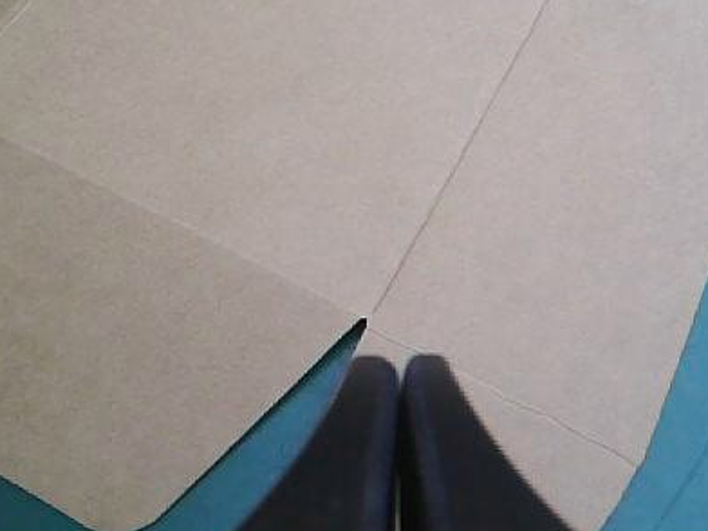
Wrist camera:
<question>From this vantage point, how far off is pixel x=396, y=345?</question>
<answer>It's about 30.7 centimetres away.</answer>
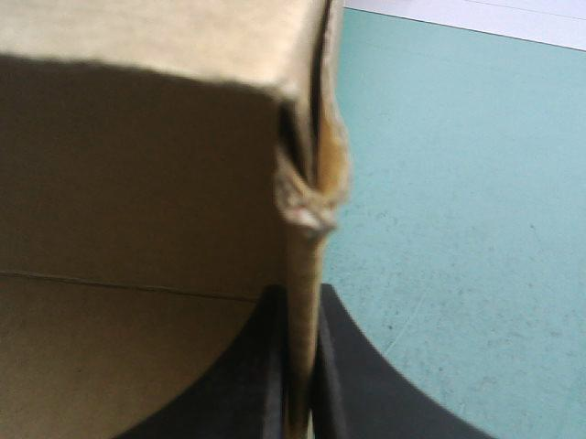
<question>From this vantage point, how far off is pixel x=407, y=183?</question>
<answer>It's about 30.8 centimetres away.</answer>
